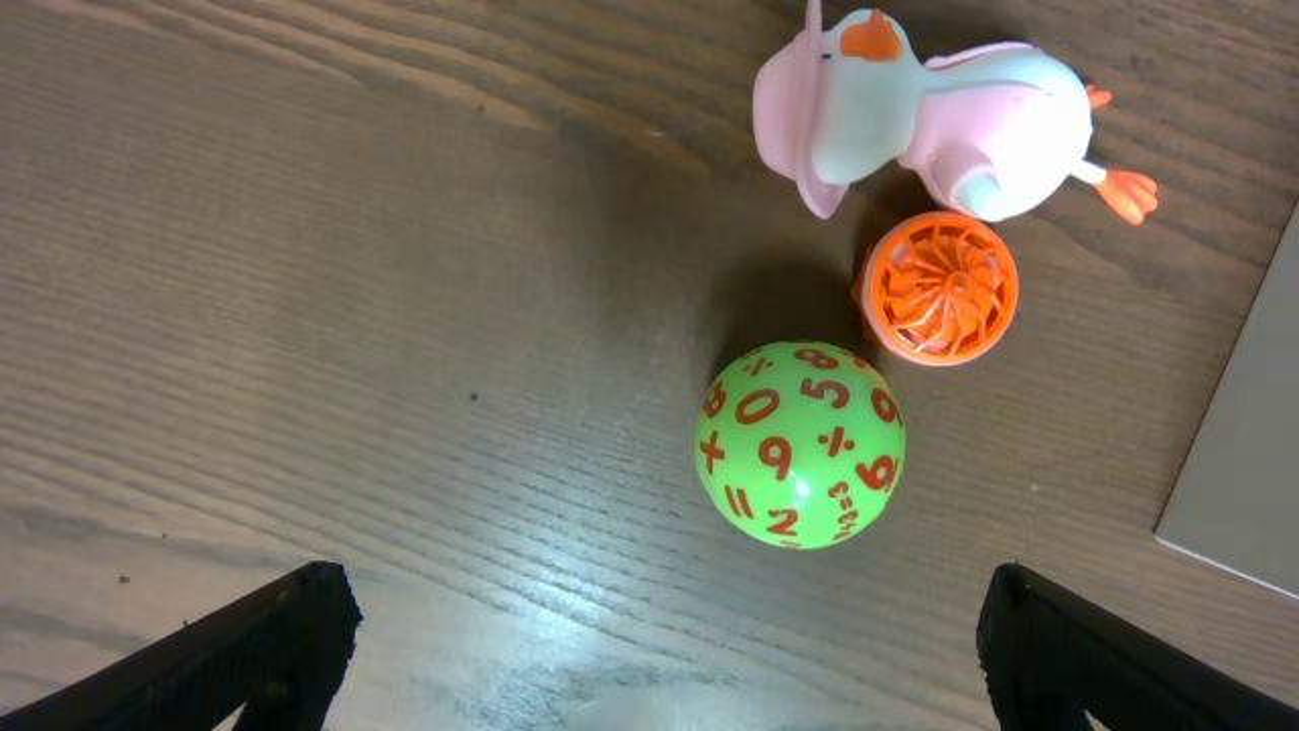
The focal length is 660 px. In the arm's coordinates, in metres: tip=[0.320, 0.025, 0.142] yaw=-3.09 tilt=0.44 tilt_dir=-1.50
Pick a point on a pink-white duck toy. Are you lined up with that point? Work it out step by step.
Pink-white duck toy: at (977, 114)
Where the gripper would land: (655, 451)
Error right in the image ≈ 0.095 m
Error up in the image ≈ 0.108 m
Image right, in the arm's axes = (cos(yaw), sin(yaw)) = (cos(-3.09), sin(-3.09)) = (-0.999, -0.052)
Image up, in the arm's axes = (-sin(yaw), cos(yaw)) = (0.052, -0.999)
Move = error right * image right + error up * image up = 0.095 * (-0.999, -0.052) + 0.108 * (0.052, -0.999) = (-0.089, -0.113) m
Target = tip + move = (0.320, 0.025) + (-0.089, -0.113) = (0.231, -0.088) m
Distance to move = sqrt((-0.089)^2 + (-0.113)^2) = 0.144 m
Lined up (within 0.02 m)? 0.144 >= 0.02, so no
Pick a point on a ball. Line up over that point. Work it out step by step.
Ball: at (800, 435)
Where the gripper would land: (655, 451)
Error right in the image ≈ 0.040 m
Error up in the image ≈ 0.014 m
Image right, in the arm's axes = (cos(yaw), sin(yaw)) = (cos(-3.09), sin(-3.09)) = (-0.999, -0.052)
Image up, in the arm's axes = (-sin(yaw), cos(yaw)) = (0.052, -0.999)
Move = error right * image right + error up * image up = 0.040 * (-0.999, -0.052) + 0.014 * (0.052, -0.999) = (-0.039, -0.016) m
Target = tip + move = (0.320, 0.025) + (-0.039, -0.016) = (0.281, 0.009) m
Distance to move = sqrt((-0.039)^2 + (-0.016)^2) = 0.042 m
Lined up already (within 0.02 m)? 0.042 >= 0.02, so no
